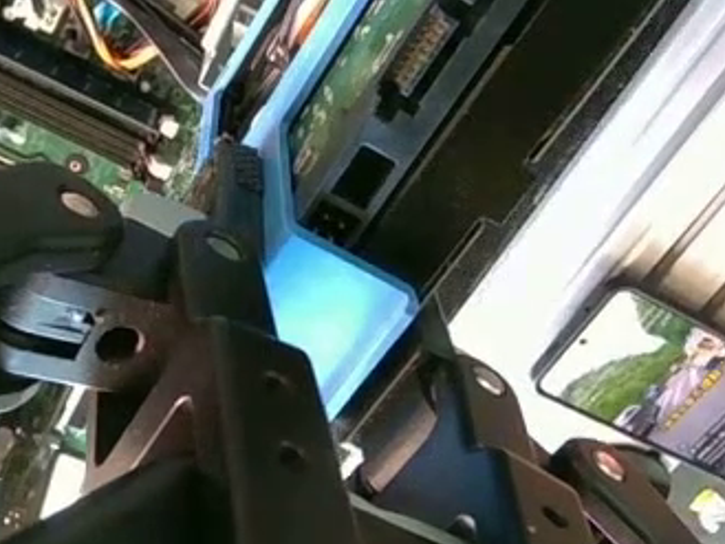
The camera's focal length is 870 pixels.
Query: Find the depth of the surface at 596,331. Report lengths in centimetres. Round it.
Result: 48 centimetres
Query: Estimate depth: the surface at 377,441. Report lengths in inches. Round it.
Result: 5 inches
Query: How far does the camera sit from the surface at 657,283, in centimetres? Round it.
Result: 48 centimetres
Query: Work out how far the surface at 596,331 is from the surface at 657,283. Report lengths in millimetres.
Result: 41 millimetres
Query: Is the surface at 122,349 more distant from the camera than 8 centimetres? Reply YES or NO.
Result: YES
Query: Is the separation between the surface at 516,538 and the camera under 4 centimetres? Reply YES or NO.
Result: NO
